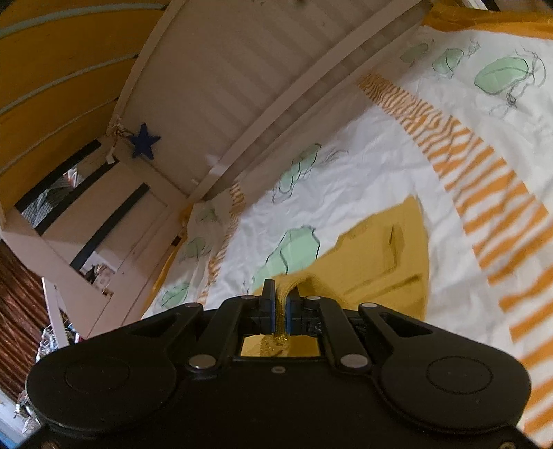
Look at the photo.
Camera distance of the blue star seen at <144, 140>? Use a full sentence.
The blue star seen at <144, 140> appears at a camera distance of 1.365 m.
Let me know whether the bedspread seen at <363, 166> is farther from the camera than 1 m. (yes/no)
No.
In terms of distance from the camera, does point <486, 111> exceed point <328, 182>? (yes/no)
No.
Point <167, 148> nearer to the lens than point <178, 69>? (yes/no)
No.
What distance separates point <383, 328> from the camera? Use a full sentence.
Measured from the camera, point <383, 328> is 0.069 m away.
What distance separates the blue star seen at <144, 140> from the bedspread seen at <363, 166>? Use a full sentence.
The bedspread seen at <363, 166> lies at a distance from the blue star seen at <144, 140> of about 1.359 m.
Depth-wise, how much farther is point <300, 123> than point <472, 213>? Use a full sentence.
The depth of point <300, 123> exceeds that of point <472, 213> by 0.867 m.
